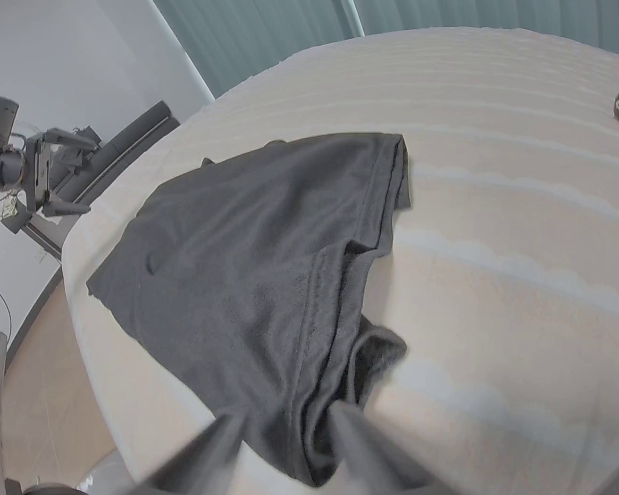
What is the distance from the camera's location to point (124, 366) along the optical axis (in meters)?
0.14

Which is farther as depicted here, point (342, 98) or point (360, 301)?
point (342, 98)

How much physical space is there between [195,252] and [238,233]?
4.7 cm

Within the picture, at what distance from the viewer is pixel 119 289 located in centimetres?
20.9

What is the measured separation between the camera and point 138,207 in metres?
0.38

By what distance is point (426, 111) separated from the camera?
0.841 feet

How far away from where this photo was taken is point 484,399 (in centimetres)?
7.8

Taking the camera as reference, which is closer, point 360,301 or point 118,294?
point 360,301

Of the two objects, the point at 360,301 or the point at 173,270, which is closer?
the point at 360,301

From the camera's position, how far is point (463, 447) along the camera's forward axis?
68 mm

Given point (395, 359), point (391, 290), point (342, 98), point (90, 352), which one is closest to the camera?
point (395, 359)

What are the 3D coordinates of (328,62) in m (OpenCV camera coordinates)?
(0.066, -0.551, 0.648)

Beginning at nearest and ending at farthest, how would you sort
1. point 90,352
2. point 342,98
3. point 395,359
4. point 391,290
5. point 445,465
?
point 445,465 → point 395,359 → point 391,290 → point 90,352 → point 342,98

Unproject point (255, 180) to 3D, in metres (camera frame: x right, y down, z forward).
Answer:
(-0.052, -0.065, 0.232)

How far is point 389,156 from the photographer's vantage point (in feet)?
0.61

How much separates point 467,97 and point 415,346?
1.032ft

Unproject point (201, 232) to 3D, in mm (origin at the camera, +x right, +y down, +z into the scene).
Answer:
(-102, -16, 219)

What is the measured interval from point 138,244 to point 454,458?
1.065 ft

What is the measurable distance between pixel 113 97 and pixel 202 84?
0.81 m

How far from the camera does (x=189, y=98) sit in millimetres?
1946

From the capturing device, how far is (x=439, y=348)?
3.94 inches

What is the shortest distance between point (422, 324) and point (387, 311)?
0.02 m

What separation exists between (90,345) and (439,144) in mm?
384
